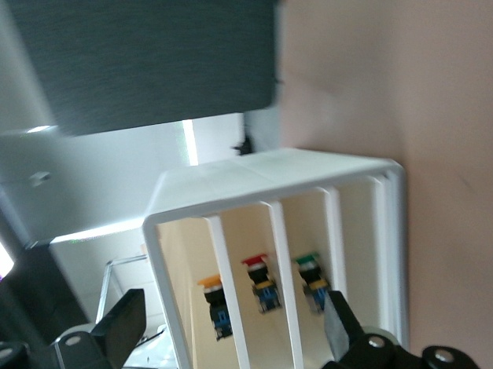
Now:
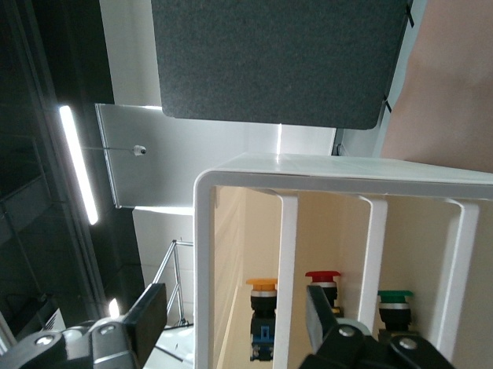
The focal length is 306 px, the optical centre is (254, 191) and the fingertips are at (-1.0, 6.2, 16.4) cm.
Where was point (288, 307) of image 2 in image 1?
[233, 292]
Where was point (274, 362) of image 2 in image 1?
[234, 334]
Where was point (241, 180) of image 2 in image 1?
[175, 215]
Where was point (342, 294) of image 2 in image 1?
[272, 268]
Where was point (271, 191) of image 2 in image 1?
[199, 216]
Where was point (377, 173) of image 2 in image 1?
[269, 181]
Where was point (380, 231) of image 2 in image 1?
[280, 222]
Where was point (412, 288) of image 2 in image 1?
[315, 247]
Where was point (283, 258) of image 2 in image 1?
[220, 259]
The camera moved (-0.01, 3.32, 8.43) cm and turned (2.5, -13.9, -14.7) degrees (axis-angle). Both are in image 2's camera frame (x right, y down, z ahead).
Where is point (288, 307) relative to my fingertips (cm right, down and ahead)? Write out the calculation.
Match in image 1: (233, 292)
Lens distortion: small
With the camera's turn undone = (233, 292) rotated by (-2.5, 13.9, 14.7) degrees = (280, 308)
Disparity in x = 280 - 288 = -8 px, too small to triangulate
Estimated depth ~ 24.0 cm
Right of the camera = (x - centre x) * depth / focal length = (288 - 254) * 24.0 / 306 = 2.7 cm
Down from the camera = (y - centre y) * depth / focal length = (307 - 191) * 24.0 / 306 = 9.1 cm
Offset = (right, down, depth) - fingertips = (2.7, 9.1, 24.0) - (-1.0, 6.2, 16.4) = (3.7, 2.9, 7.6) cm
Would the fingertips close on that exact spot? no
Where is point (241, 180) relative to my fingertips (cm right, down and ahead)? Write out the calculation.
Match in image 1: (175, 215)
Lens distortion: small
With the camera's turn undone = (175, 215) rotated by (-2.5, 13.9, 14.7) degrees = (245, 216)
Disparity in y = 216 - 180 = 36 px
Pixels from centre = 216 - 191 = 25 px
Depth = (focal length * move down - pixels from centre * move ahead) / disparity = (306 * 3.32 - 25 * 8.43) / 36 = (1015.92 - 210.75) / 36 = 805.17 / 36 = 22.4 cm
Right of the camera = (x - centre x) * depth / focal length = (241 - 254) * 22.4 / 306 = -1.0 cm
Down from the camera = (y - centre y) * depth / focal length = (180 - 191) * 22.4 / 306 = -0.8 cm
Offset = (right, down, depth) - fingertips = (-1.0, -0.8, 22.4) - (-1.0, 6.2, 16.4) = (0.0, -7.0, 6.0) cm
Would the fingertips close on that exact spot? no
